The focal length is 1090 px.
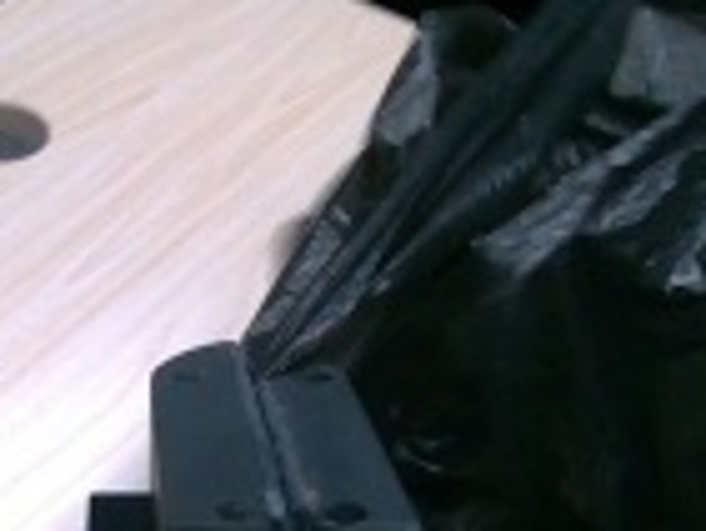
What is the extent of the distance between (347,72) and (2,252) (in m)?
0.241

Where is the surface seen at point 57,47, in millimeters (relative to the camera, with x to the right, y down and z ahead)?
(-161, -119, 585)

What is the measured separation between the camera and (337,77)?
2.015ft

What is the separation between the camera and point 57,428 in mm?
389

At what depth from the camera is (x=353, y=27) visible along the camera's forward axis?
65.8 centimetres

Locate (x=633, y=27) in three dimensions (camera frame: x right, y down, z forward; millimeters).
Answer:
(49, -42, 213)

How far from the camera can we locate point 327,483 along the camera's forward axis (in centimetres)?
8.7

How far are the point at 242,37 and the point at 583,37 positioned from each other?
0.440 m

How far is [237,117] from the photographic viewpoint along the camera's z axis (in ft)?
1.856

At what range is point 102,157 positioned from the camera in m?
0.519

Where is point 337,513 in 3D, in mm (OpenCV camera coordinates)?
(-1, 19, 84)

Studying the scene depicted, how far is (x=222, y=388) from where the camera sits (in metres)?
0.111

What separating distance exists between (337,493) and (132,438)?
1.054ft

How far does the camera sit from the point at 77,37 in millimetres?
597

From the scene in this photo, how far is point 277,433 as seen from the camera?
0.315 feet
